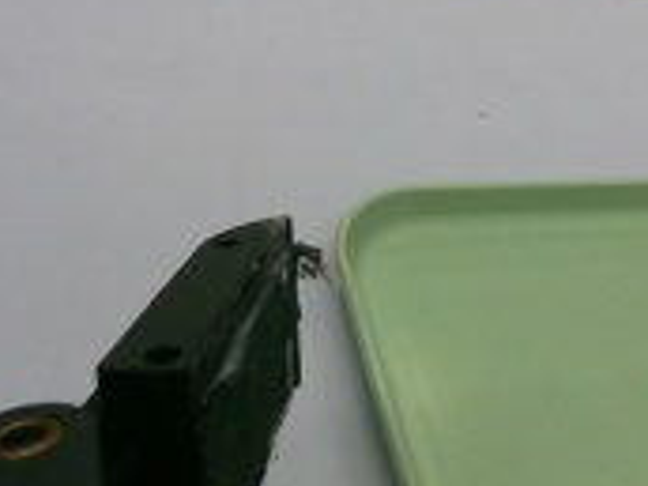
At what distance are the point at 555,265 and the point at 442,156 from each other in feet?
0.23

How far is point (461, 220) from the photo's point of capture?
278 millimetres

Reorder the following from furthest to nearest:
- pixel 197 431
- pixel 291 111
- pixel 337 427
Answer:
1. pixel 291 111
2. pixel 337 427
3. pixel 197 431

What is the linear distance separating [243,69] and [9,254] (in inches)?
5.28

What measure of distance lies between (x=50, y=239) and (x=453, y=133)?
15.4 centimetres

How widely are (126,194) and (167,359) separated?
0.21m

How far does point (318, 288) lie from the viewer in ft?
0.83

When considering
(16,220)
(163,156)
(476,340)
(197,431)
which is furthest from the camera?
(163,156)

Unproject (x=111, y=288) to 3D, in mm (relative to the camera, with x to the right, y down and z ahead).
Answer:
(-59, 13, 244)

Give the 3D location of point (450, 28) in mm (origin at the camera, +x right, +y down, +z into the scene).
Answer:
(63, -107, 402)

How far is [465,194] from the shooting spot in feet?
0.91

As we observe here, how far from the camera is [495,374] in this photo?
0.23 meters

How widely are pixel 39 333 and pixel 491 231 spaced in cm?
14.1

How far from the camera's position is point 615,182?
28.6 cm

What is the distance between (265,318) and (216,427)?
0.051 feet

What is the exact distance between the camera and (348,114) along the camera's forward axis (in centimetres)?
32.9

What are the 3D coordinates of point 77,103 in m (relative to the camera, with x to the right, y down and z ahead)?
(-0.088, -0.051, 0.315)

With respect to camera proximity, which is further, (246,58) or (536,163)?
(246,58)

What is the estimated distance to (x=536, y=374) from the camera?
0.23 meters

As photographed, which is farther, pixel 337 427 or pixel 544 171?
pixel 544 171

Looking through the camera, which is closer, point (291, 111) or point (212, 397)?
point (212, 397)

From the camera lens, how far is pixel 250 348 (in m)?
0.08

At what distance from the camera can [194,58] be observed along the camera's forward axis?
35.0 centimetres
